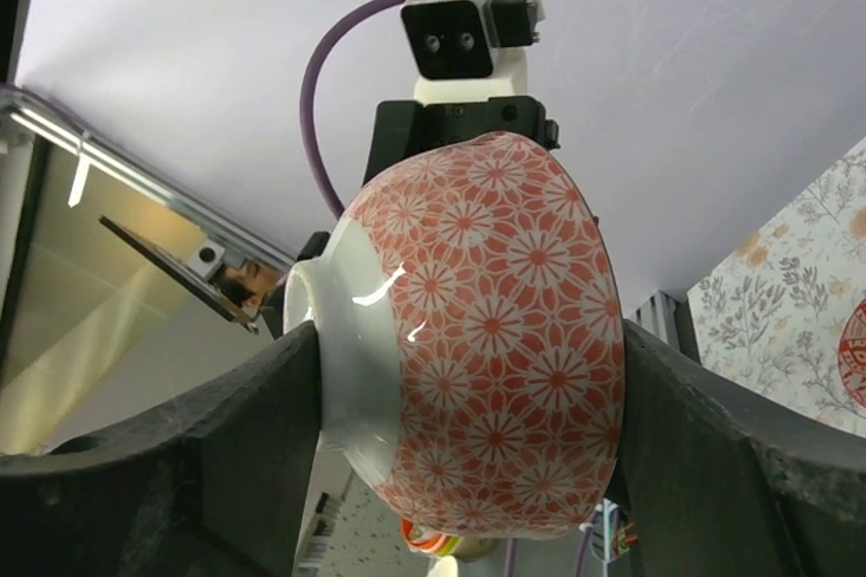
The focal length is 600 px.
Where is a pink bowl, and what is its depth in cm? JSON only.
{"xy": [485, 463], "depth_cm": 12.8}
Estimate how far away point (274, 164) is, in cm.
84.4
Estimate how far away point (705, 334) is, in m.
0.695
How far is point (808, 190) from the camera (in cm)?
67.3
